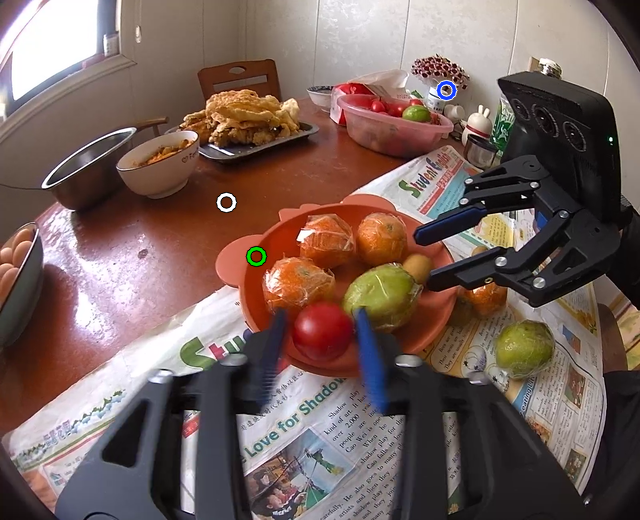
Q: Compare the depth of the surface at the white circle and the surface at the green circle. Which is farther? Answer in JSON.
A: {"result": "surface at the white circle"}
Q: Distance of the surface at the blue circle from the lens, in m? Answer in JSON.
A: {"result_m": 0.628}
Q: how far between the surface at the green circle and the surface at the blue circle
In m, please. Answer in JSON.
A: {"result_m": 0.875}
